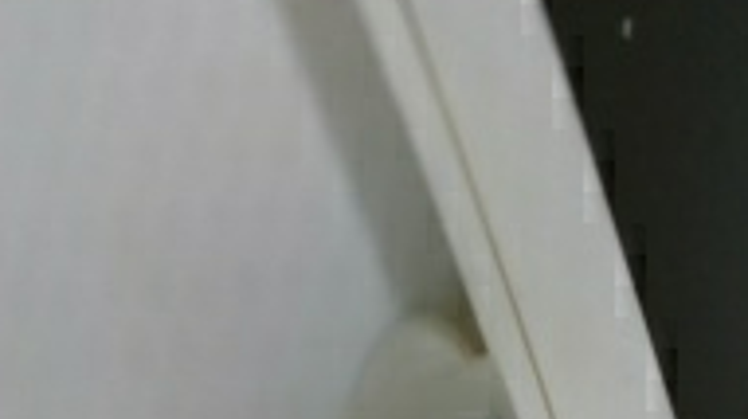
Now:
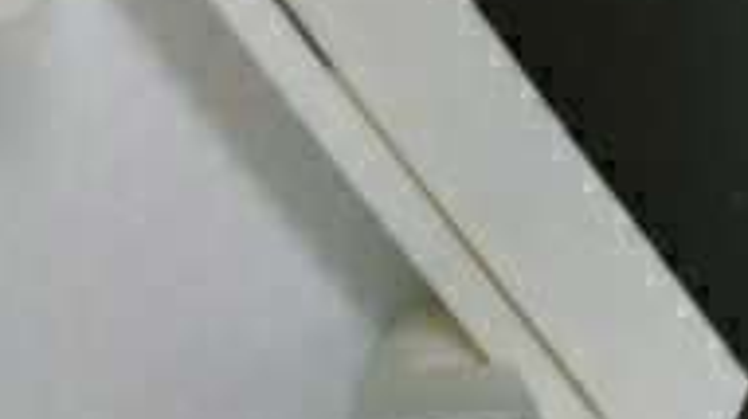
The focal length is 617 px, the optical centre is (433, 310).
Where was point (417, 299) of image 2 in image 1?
[442, 312]
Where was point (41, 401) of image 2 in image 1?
[51, 125]
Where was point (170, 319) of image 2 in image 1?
[204, 147]
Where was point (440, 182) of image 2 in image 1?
[511, 232]
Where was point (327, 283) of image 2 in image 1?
[363, 232]
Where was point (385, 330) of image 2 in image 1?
[407, 318]
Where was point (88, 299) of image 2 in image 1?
[126, 64]
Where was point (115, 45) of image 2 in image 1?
out of view
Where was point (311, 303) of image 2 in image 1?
[344, 239]
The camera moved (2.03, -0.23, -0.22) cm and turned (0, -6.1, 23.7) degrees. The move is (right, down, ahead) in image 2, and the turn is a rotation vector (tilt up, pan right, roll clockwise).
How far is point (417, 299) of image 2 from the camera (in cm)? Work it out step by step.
Same point in image 1: (442, 312)
Lens distortion: small
With the camera's turn undone = (442, 312) rotated by (0, 6.1, -23.7) degrees = (506, 295)
Parallax in x = 506 - 417 = 89 px
Pixels from centre = 506 - 433 = 73 px
Depth = (focal length * move right - pixels from centre * move ahead) / parallax = (617 * 2.03 - 73 * (-0.22)) / 89 = (1252.51 - (-16.06)) / 89 = 1268.57 / 89 = 14.3 cm
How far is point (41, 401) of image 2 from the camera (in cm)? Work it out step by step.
Same point in image 1: (51, 125)
Lens distortion: small, but non-square pixels can throw off triangulation
Estimated depth: about 14.0 cm
